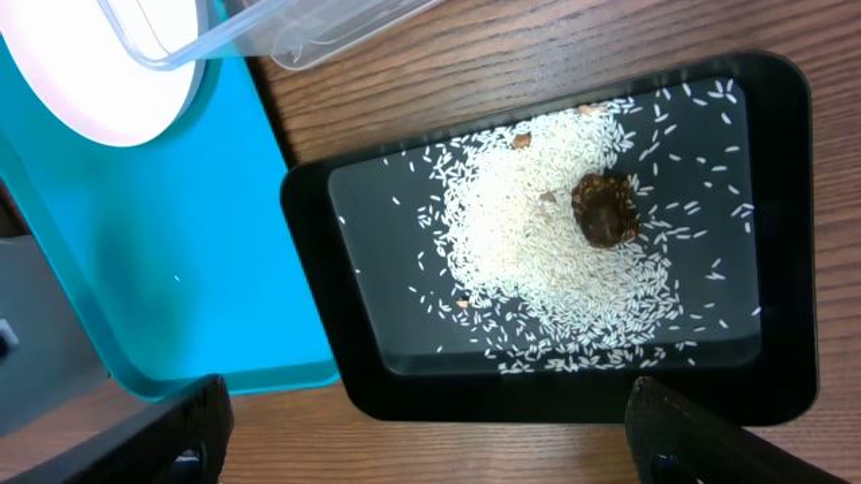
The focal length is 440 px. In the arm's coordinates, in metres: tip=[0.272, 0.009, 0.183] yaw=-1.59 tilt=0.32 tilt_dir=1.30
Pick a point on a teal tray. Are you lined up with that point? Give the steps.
Teal tray: at (154, 215)
Going straight down, the gripper lands at: (522, 196)
Error right in the image ≈ -0.308 m
Error up in the image ≈ -0.043 m
Image right, in the arm's axes = (cos(yaw), sin(yaw)) = (cos(-1.59), sin(-1.59)) = (-0.019, -1.000)
Image up, in the arm's axes = (-sin(yaw), cos(yaw)) = (1.000, -0.019)
Move = error right * image right + error up * image up = -0.308 * (-0.019, -1.000) + (-0.043) * (1.000, -0.019) = (-0.037, 0.309) m
Goal = tip + move = (0.272, 0.009) + (-0.037, 0.309) = (0.235, 0.318) m
Length of the move = sqrt((-0.037)^2 + 0.309^2) = 0.311 m
Lined up (within 0.02 m)? 0.311 >= 0.02, so no
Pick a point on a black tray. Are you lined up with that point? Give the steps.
Black tray: at (751, 378)
Going straight down, the gripper lands at: (522, 196)
Error right in the image ≈ 0.138 m
Error up in the image ≈ -0.092 m
Image right, in the arm's axes = (cos(yaw), sin(yaw)) = (cos(-1.59), sin(-1.59)) = (-0.019, -1.000)
Image up, in the arm's axes = (-sin(yaw), cos(yaw)) = (1.000, -0.019)
Move = error right * image right + error up * image up = 0.138 * (-0.019, -1.000) + (-0.092) * (1.000, -0.019) = (-0.095, -0.136) m
Goal = tip + move = (0.272, 0.009) + (-0.095, -0.136) = (0.177, -0.127) m
Length of the move = sqrt((-0.095)^2 + (-0.136)^2) = 0.166 m
Lined up (within 0.02 m)? 0.166 >= 0.02, so no
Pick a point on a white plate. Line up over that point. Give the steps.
White plate: at (115, 100)
Going straight down, the gripper lands at: (522, 196)
Error right in the image ≈ -0.315 m
Error up in the image ≈ 0.052 m
Image right, in the arm's axes = (cos(yaw), sin(yaw)) = (cos(-1.59), sin(-1.59)) = (-0.019, -1.000)
Image up, in the arm's axes = (-sin(yaw), cos(yaw)) = (1.000, -0.019)
Move = error right * image right + error up * image up = -0.315 * (-0.019, -1.000) + 0.052 * (1.000, -0.019) = (0.058, 0.314) m
Goal = tip + move = (0.272, 0.009) + (0.058, 0.314) = (0.330, 0.323) m
Length of the move = sqrt(0.058^2 + 0.314^2) = 0.319 m
Lined up before moving (within 0.02 m)? 0.319 >= 0.02, so no
